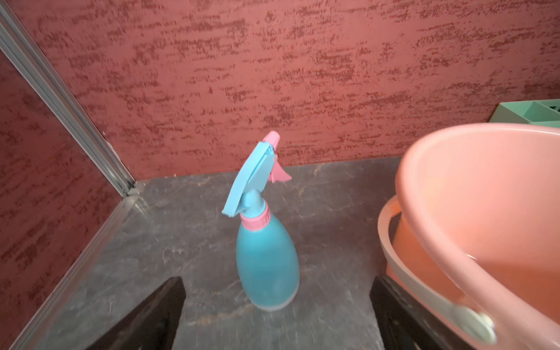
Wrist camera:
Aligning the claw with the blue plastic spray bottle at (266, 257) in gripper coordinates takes 1.2 centimeters left and 8.2 centimeters down.
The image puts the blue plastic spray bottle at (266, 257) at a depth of 21.0 centimeters.
